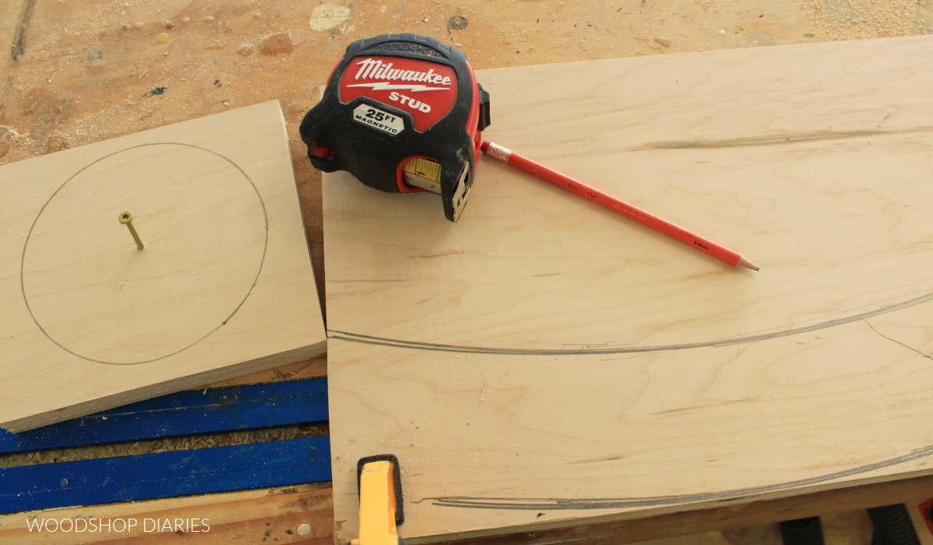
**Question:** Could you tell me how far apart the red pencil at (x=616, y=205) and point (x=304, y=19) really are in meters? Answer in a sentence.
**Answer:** My estimate is 0.273 m.

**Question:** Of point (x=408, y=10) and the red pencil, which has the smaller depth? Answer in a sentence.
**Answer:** The red pencil is closer.

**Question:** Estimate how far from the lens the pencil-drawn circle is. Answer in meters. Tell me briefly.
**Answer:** About 0.346 m from the camera.

